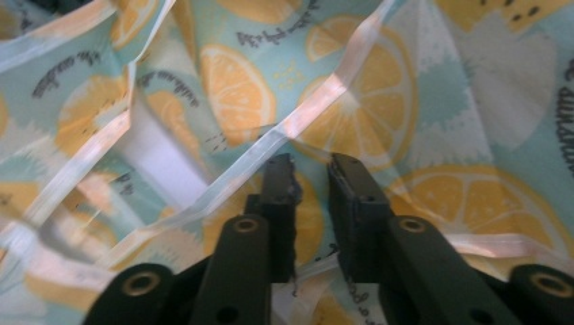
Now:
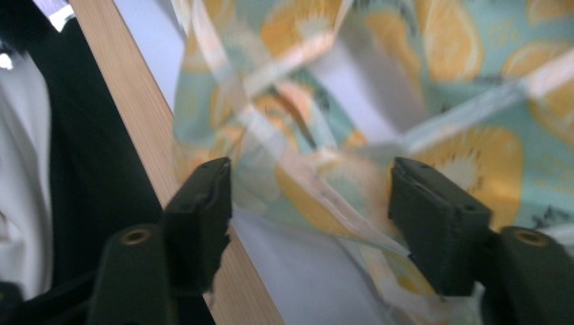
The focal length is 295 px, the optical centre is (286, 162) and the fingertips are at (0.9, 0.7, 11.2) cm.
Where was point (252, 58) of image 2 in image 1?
[46, 166]
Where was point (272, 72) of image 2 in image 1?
[72, 173]
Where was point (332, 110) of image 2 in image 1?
[136, 191]
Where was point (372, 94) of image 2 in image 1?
[189, 160]
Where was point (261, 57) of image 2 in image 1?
[57, 161]
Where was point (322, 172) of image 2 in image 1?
[134, 257]
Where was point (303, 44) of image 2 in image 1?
[100, 133]
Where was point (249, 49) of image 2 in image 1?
[42, 156]
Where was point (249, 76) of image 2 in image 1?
[45, 185]
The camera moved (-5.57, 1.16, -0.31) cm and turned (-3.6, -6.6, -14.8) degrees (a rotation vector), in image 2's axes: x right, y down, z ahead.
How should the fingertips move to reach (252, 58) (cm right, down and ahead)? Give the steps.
Same point in image 1: (46, 166)
Lens distortion: small
Corrected for the turn = (46, 166) rotated by (3.6, 6.6, 14.8) degrees = (105, 95)
Shift in x = 105 - 252 = -147 px
Pixels from centre = 105 - 286 = -181 px
Depth = (focal length · move right - pixels from centre · move ahead) / shift = (295 · (-5.57) - (-181) · (-0.31)) / (-147) = (-1643.15 - 56.11) / (-147) = -1699.26 / (-147) = 11.6 cm
Right of the camera = (x - centre x) · depth / focal length = (252 - 286) · 11.6 / 295 = -1.3 cm
Down from the camera = (y - centre y) · depth / focal length = (58 - 162) · 11.6 / 295 = -4.1 cm
From the fingertips = (right, down, depth) - fingertips = (-1.3, -4.1, 11.6) - (0.9, 0.7, 11.2) = (-2.2, -4.8, 0.4) cm
If I closed now, would that point be between the fingertips? no
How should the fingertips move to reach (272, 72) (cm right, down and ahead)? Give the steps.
Same point in image 1: (72, 173)
Lens distortion: small
Corrected for the turn = (72, 173) rotated by (3.6, 6.6, 14.8) degrees = (125, 107)
Shift in x = 125 - 272 = -147 px
Pixels from centre = 125 - 286 = -161 px
Depth = (focal length · move right - pixels from centre · move ahead) / shift = (295 · (-5.57) - (-161) · (-0.31)) / (-147) = (-1643.15 - 49.91) / (-147) = -1693.06 / (-147) = 11.5 cm
Right of the camera = (x - centre x) · depth / focal length = (272 - 286) · 11.5 / 295 = -0.5 cm
Down from the camera = (y - centre y) · depth / focal length = (72 - 162) · 11.5 / 295 = -3.5 cm
From the fingertips = (right, down, depth) - fingertips = (-0.5, -3.5, 11.5) - (0.9, 0.7, 11.2) = (-1.4, -4.2, 0.3) cm
If I closed now, would that point be between the fingertips? no
